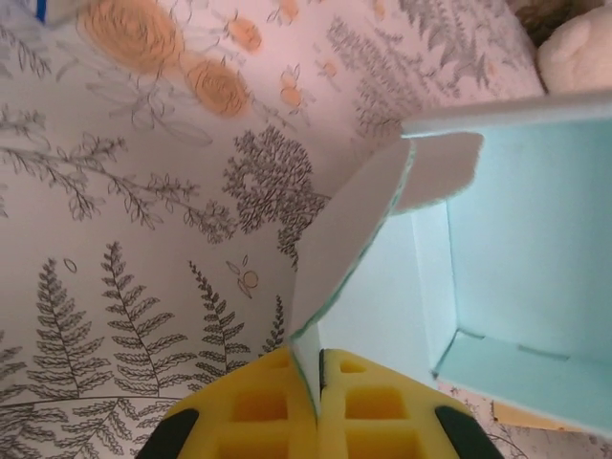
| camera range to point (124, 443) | 12.2 centimeters |
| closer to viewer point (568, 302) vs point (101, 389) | point (101, 389) |
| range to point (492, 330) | 19.7 centimeters |
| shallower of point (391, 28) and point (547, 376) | point (547, 376) |
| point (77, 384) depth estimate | 11.7 centimeters |
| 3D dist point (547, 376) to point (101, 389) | 18.9 centimeters |
